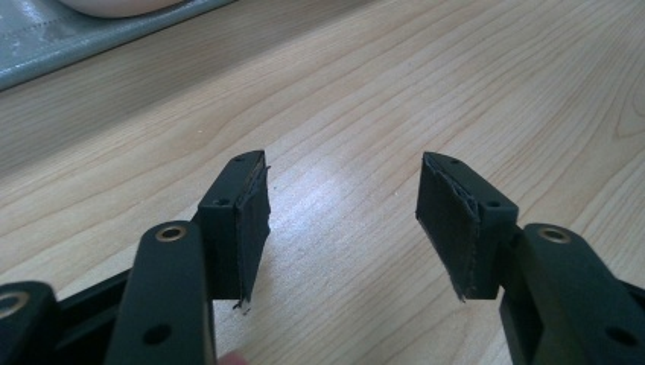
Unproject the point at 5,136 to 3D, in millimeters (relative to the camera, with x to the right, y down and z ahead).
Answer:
(-134, -20, 139)

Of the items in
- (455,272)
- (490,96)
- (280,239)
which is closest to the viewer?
(455,272)

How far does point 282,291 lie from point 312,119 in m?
0.082

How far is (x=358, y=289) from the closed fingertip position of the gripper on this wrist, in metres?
0.051

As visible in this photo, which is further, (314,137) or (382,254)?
(314,137)

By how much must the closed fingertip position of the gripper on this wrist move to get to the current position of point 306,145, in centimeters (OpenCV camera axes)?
(-1.2, -1.3, 4.8)

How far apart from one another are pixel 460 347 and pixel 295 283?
66mm

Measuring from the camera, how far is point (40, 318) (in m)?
0.055

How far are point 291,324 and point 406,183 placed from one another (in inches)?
3.11

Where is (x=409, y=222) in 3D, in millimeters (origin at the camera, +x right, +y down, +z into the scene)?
(38, 17, 144)

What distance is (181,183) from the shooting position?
13.9 cm

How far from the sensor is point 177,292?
59 mm

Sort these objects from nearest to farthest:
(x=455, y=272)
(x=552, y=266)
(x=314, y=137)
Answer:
1. (x=552, y=266)
2. (x=455, y=272)
3. (x=314, y=137)

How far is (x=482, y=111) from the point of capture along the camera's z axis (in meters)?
0.179

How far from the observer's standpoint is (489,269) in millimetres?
78

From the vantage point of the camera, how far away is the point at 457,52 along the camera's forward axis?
0.653ft

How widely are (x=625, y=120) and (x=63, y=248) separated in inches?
11.31

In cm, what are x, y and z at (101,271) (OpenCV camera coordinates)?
(-8.1, 3.2, 12.0)

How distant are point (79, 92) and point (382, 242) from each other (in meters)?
0.155

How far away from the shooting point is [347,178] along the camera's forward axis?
15.0cm

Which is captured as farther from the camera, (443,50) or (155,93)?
(443,50)

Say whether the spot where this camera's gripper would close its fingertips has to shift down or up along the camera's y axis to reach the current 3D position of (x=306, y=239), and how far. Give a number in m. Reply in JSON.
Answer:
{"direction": "down", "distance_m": 0.028}

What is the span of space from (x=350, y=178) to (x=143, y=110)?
101 mm

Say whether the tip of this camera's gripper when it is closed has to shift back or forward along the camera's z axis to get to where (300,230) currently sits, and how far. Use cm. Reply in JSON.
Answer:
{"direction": "forward", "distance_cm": 2.8}

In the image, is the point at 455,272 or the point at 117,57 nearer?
the point at 455,272

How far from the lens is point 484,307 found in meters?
0.131

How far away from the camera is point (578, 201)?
0.160 m
